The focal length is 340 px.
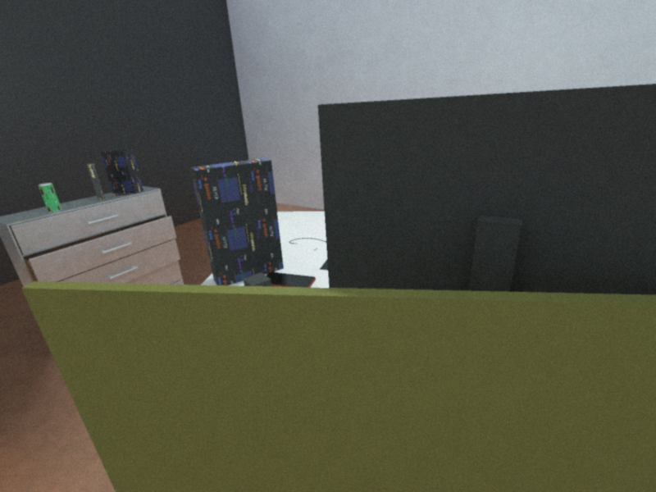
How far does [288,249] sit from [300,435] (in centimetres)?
69.0

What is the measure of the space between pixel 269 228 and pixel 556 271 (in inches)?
26.74

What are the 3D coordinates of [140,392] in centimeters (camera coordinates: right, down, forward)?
(-29.5, 23.1, 53.0)

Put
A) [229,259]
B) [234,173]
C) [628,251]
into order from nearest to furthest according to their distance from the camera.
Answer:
[628,251] → [234,173] → [229,259]

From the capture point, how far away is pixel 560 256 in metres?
0.470

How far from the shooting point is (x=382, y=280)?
628 millimetres

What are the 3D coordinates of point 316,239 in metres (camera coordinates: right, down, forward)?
(-0.043, -0.025, 1.213)

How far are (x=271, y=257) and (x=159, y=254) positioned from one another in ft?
4.410

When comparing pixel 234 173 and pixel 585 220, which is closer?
pixel 585 220

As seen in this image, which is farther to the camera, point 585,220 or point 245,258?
point 245,258

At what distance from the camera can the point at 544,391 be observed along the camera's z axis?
42.5 cm

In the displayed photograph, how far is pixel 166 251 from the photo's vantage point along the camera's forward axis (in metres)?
2.052

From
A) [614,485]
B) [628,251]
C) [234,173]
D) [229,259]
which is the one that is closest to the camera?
[628,251]

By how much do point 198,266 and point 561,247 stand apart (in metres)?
2.672

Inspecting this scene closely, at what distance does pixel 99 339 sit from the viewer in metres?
0.497

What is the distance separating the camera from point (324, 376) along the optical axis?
1.527 ft

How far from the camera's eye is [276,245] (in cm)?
97.1

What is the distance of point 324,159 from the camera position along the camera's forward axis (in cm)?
59.4

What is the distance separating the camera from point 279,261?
99.2 cm

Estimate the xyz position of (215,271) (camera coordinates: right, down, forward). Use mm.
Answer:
(-302, 67, 901)

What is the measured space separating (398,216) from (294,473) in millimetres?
461

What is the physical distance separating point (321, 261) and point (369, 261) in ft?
1.406
